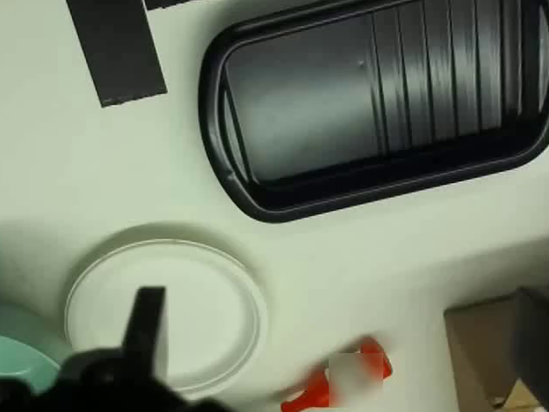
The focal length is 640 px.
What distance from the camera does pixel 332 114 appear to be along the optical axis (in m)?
0.473

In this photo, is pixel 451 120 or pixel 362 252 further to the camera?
pixel 362 252

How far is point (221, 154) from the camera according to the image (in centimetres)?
45.7

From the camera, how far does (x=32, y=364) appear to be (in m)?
0.543

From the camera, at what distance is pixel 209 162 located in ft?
1.601

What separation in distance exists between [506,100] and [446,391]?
0.294 m

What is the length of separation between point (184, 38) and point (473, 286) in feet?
1.072

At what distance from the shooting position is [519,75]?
0.474 m

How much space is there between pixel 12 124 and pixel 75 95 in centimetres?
5.3

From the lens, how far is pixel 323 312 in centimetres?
56.8

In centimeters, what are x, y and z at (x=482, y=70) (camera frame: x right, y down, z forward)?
(14.6, -9.6, 47.3)

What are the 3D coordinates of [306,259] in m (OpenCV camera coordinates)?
(0.026, 0.046, 0.540)

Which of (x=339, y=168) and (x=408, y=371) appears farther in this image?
(x=408, y=371)

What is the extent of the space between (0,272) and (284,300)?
24.3cm

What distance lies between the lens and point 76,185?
1.587 feet

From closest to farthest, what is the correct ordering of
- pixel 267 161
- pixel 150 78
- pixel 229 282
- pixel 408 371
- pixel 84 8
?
1. pixel 84 8
2. pixel 150 78
3. pixel 267 161
4. pixel 229 282
5. pixel 408 371

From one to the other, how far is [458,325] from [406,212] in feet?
0.373

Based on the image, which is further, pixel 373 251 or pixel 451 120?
pixel 373 251

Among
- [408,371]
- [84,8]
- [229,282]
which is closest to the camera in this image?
[84,8]

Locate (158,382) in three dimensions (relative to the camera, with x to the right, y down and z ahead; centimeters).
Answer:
(-2.1, 3.2, 11.3)

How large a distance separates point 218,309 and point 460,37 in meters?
0.286

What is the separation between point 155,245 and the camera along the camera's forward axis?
1.646 feet

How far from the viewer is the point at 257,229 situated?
0.520m
